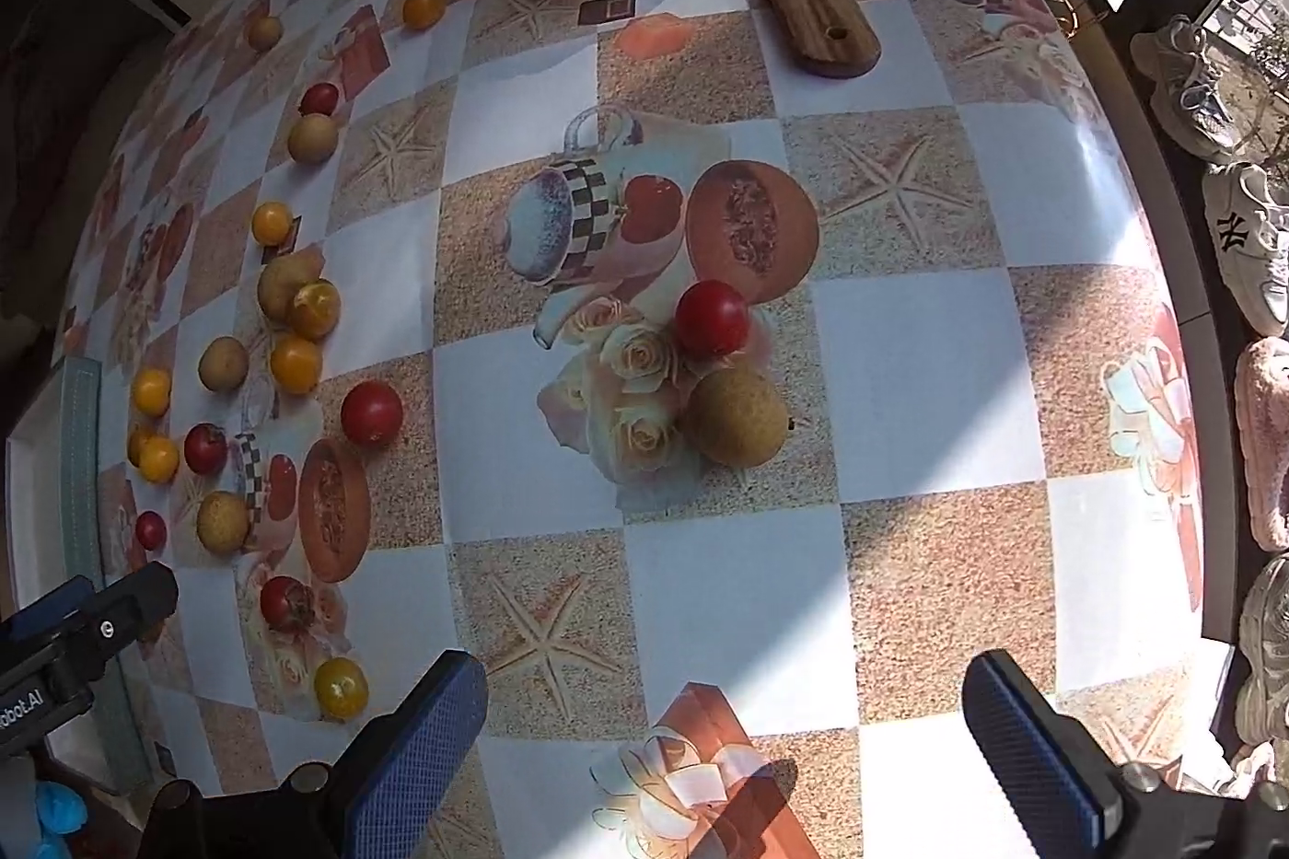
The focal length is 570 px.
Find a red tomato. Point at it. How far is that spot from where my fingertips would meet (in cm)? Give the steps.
Where the fingertips would meet: at (727, 651), depth ~ 12.9 cm
Red tomato: at (714, 321), depth ~ 14.8 cm
Forward = object depth - fingertip depth = 14.8 - 12.9 = 1.9 cm
Right of the fingertips ~ -0.3 cm
Down from the fingertips ~ -8.3 cm
Distance = sqrt(forward**2 + right**2 + down**2) = sqrt(1.9**2 + (-0.3)**2 + (-8.3)**2) = 8.5 cm
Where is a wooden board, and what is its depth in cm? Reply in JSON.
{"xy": [826, 26], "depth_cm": 15.4}
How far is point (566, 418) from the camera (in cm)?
16.7
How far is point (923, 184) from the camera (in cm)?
15.6
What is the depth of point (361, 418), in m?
0.153
